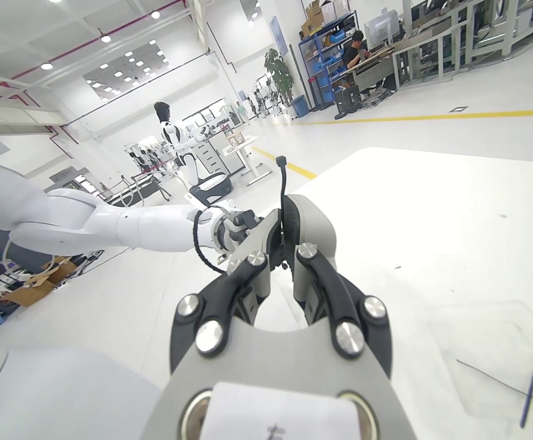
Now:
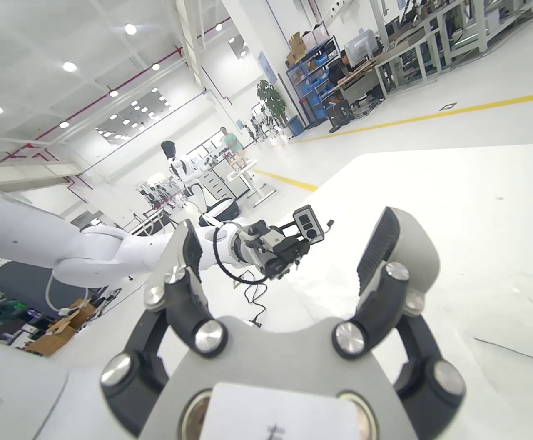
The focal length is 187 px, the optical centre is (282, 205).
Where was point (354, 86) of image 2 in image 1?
[368, 71]
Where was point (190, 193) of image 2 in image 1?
[182, 163]
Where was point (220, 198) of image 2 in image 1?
[213, 171]
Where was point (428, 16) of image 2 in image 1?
[458, 5]
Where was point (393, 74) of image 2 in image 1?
[410, 65]
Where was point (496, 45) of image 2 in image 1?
[520, 50]
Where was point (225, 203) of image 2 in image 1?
[218, 178]
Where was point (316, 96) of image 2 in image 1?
[327, 76]
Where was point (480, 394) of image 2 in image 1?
[451, 417]
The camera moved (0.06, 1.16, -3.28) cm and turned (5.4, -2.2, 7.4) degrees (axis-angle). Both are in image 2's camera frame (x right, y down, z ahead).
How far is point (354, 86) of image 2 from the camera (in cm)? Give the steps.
Match in image 1: (368, 71)
Lens distortion: small
Corrected for the turn = (368, 71) rotated by (-5.4, 2.2, -7.4) degrees = (355, 84)
Disparity in y = 84 - 86 = -2 px, too small to triangulate
Depth ≈ 367.2 cm
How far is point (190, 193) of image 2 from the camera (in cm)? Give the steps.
Match in image 1: (182, 163)
Lens distortion: small
Corrected for the turn = (182, 163) rotated by (-5.4, 2.2, -7.4) degrees = (189, 194)
Disparity in x = 189 - 190 = -1 px, too small to triangulate
Depth ≈ 301.5 cm
